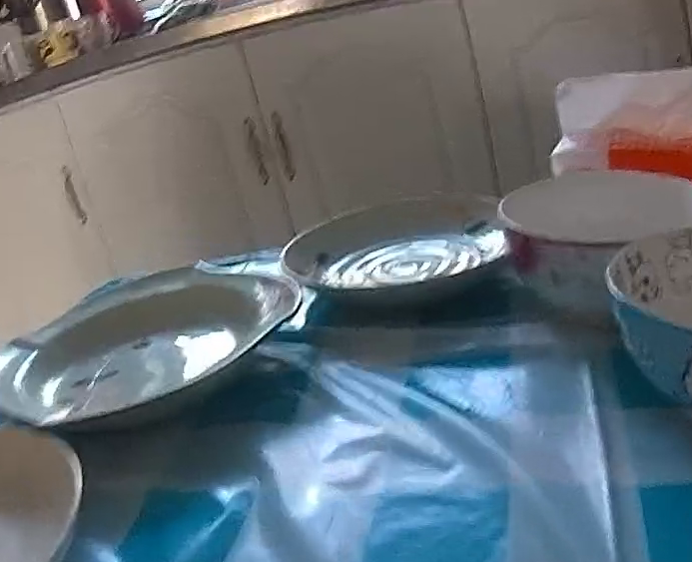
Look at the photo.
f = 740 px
Taking the point located at <652, 139> as the closer one, how much farther is the small plate located at <392, 258>? Round it.
=> Around 7cm
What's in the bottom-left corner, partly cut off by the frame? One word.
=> Bowl
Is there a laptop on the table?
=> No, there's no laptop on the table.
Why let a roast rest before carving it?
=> So it keeps its juices
Which one is deeper in the image, the surface at <236, 7> or the surface at <130, 270>?
=> The surface at <130, 270>
How far does the camera sit from the surface at <427, 462>? Round it.
=> Around 29cm
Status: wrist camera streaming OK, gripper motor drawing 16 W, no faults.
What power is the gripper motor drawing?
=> The gripper motor is drawing 16 W.
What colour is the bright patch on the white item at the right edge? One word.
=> Orange
From where the camera sits, does the surface at <549, 103> lie nearer than the surface at <101, 339>?
=> No
